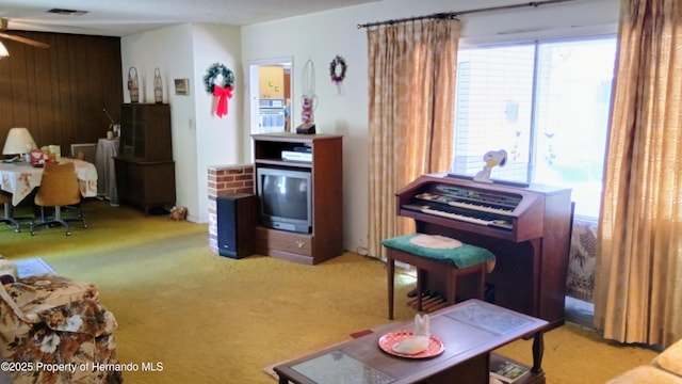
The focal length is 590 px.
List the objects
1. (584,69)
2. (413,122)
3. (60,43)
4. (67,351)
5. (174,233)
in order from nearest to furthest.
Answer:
(67,351)
(584,69)
(413,122)
(174,233)
(60,43)

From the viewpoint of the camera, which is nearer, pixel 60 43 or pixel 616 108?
pixel 616 108

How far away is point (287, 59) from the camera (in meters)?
6.09

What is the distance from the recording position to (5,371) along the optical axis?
2.48 meters

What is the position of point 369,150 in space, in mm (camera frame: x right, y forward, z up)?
(251, 5215, 364)

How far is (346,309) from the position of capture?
13.3 feet

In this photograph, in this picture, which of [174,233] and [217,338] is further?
[174,233]

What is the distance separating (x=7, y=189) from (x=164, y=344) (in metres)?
3.75

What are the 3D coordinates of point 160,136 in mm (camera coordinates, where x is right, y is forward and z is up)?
(-2158, 7023, 668)

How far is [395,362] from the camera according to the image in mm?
2295

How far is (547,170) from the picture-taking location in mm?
4168

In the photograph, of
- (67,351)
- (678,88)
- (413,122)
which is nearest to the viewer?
(67,351)

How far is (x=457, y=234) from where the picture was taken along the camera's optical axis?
4.20 meters

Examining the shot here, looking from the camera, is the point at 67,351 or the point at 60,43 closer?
the point at 67,351

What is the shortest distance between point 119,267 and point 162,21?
2.89 m

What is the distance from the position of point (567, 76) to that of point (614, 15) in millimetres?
577

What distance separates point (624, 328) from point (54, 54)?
293 inches

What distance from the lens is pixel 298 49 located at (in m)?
5.94

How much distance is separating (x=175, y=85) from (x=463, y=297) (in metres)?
4.43

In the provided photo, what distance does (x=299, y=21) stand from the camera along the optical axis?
5.89 meters

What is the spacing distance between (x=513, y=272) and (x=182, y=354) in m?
2.12

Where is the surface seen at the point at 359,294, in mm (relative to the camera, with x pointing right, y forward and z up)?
(138, 4355, -762)

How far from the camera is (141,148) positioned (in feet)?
23.2
